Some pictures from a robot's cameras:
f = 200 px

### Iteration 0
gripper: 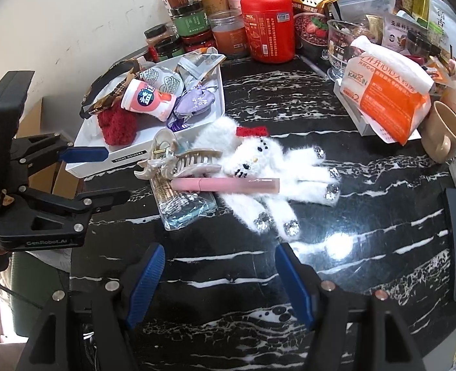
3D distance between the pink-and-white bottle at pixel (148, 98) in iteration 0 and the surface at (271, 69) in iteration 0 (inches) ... 9.8
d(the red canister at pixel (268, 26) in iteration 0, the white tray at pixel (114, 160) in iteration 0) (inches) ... 14.4

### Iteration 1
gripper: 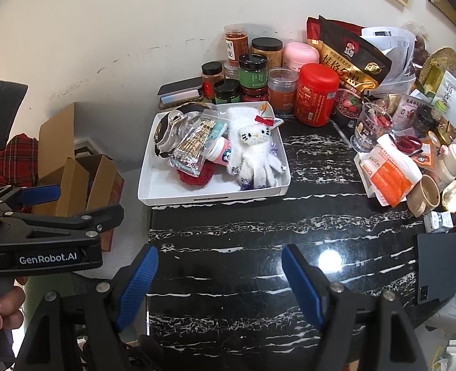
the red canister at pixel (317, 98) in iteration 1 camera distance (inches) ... 16.0
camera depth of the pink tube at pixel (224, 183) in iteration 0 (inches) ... 9.0
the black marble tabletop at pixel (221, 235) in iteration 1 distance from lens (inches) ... 14.8
